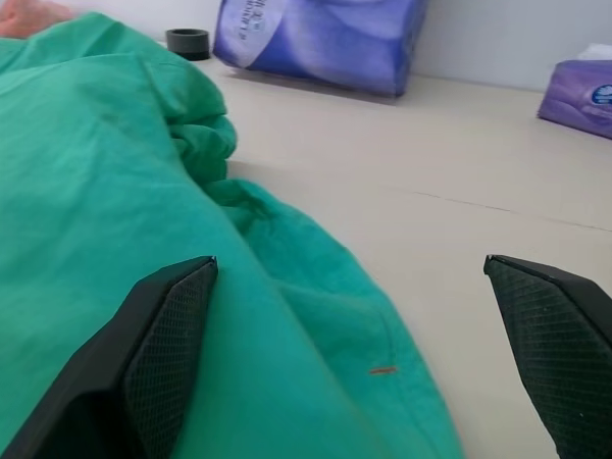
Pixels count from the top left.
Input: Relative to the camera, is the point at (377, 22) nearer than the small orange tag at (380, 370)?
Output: Nope
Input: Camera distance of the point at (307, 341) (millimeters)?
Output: It's roughly 102 mm from the lens.
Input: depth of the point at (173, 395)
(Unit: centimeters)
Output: The camera is 7.4 cm from the point at (173, 395).
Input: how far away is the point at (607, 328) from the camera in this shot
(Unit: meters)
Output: That's 0.065 m.
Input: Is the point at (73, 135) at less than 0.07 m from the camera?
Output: Nope
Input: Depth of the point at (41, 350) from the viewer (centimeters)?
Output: Roughly 9.4 cm.
